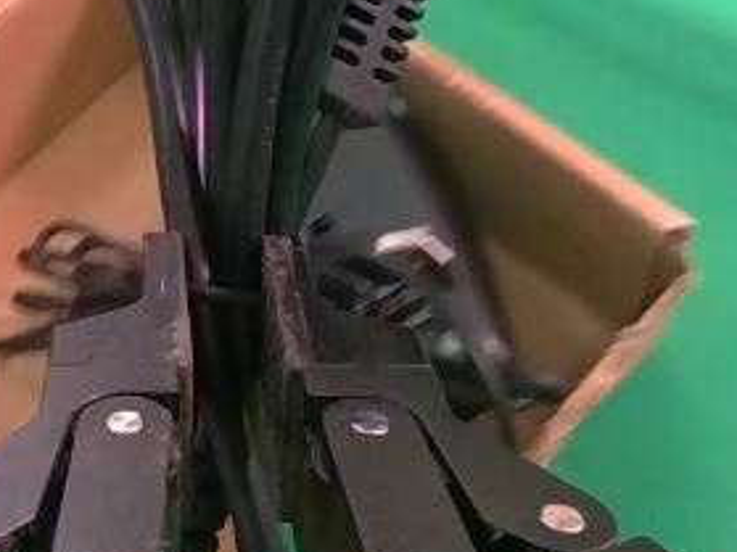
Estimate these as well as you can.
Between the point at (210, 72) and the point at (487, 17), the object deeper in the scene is the point at (487, 17).
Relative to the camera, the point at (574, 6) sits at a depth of fourteen inches.
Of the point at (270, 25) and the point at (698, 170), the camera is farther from the point at (698, 170).
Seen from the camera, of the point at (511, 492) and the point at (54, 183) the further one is the point at (54, 183).
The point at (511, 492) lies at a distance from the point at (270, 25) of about three inches.
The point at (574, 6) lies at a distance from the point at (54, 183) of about six inches.
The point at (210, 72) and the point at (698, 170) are eight inches apart.
